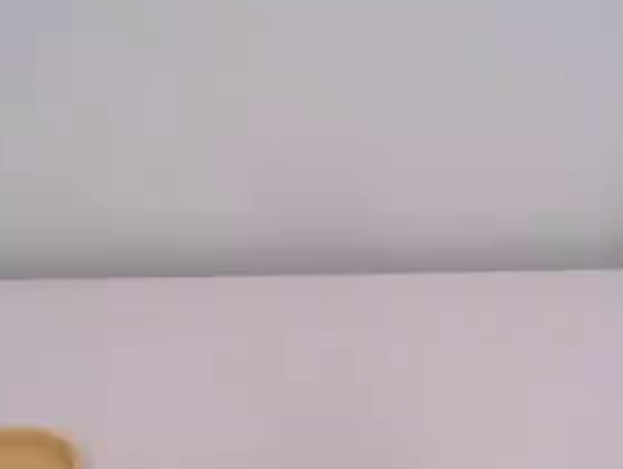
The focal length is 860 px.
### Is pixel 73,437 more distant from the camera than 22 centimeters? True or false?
True

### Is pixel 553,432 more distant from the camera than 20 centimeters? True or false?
True

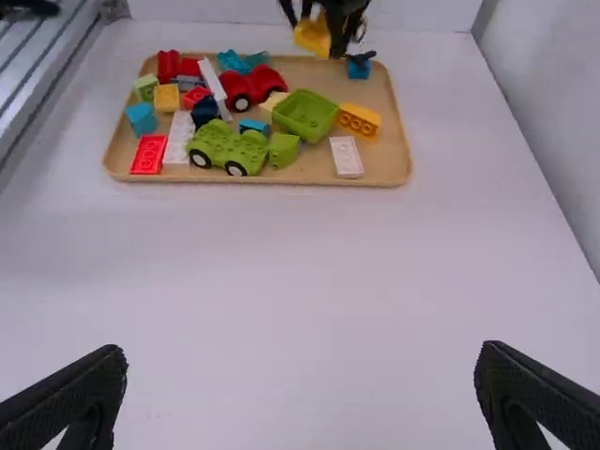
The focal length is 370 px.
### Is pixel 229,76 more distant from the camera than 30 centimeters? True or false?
True

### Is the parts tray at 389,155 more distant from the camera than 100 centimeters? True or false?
False

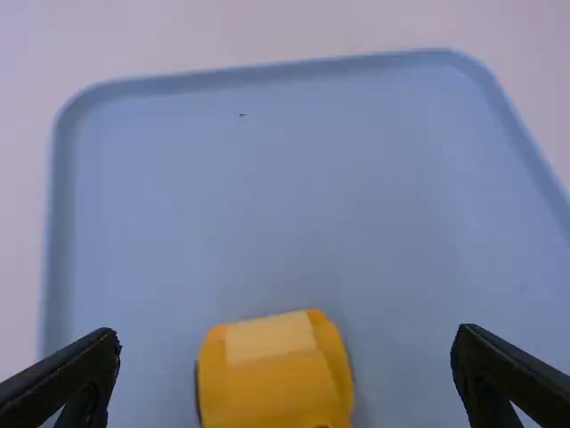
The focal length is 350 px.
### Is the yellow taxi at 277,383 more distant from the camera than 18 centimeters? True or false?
False

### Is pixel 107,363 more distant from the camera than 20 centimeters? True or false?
False

